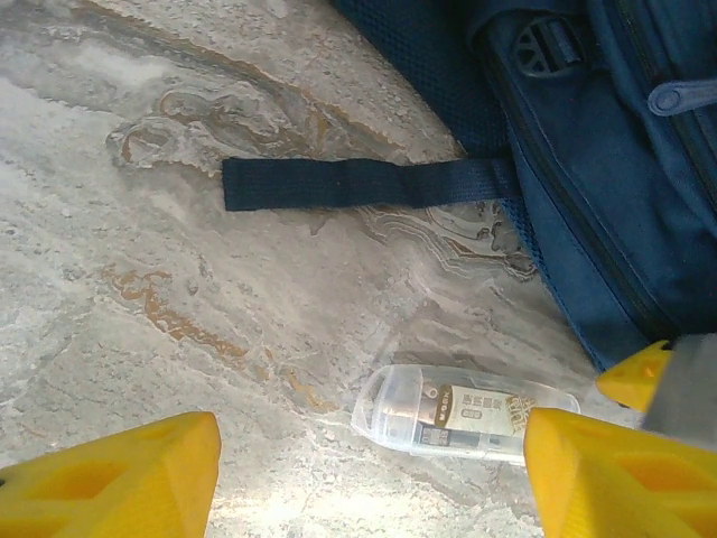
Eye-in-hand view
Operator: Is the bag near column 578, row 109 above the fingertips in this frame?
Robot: Yes.
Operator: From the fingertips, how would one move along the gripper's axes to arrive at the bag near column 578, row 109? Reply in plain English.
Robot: To get to the bag: 105 millimetres to the right, 50 millimetres up and 165 millimetres forward.
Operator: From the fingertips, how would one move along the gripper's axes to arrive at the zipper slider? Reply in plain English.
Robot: To get to the zipper slider: 129 millimetres to the right, 58 millimetres up and 131 millimetres forward.
